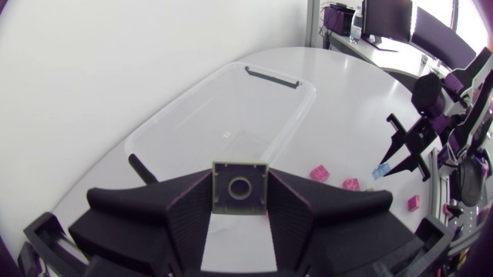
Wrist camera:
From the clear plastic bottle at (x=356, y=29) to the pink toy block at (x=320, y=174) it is 1.134 metres.
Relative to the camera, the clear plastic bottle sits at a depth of 0.869 metres.
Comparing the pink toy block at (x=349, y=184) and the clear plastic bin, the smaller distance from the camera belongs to the pink toy block.
